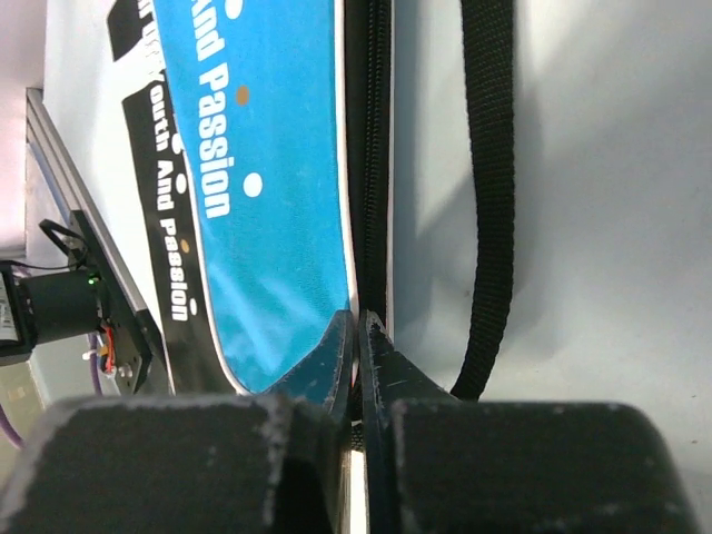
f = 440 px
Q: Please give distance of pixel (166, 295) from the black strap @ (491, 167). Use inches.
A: 9.5 inches
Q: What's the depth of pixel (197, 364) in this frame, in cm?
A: 27.7 centimeters
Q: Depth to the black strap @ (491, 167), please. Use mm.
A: 140 millimeters
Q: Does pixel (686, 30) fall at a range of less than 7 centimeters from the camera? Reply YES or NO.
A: NO
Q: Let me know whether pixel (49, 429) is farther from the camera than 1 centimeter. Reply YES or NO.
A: YES
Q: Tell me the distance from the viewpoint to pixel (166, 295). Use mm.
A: 299 millimeters
